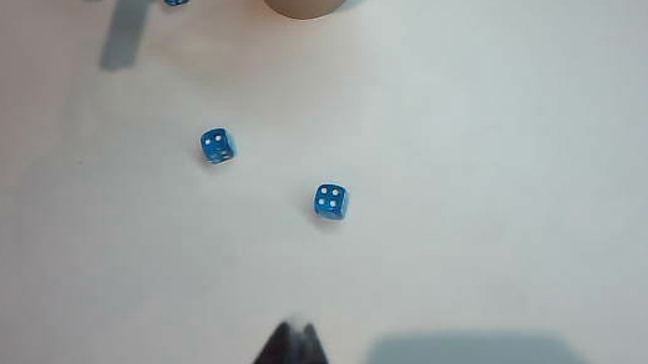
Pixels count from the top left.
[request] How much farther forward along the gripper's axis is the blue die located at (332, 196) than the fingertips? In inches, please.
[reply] 4.6in
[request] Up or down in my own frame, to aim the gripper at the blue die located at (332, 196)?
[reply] down
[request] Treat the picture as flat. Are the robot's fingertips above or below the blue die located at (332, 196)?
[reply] below
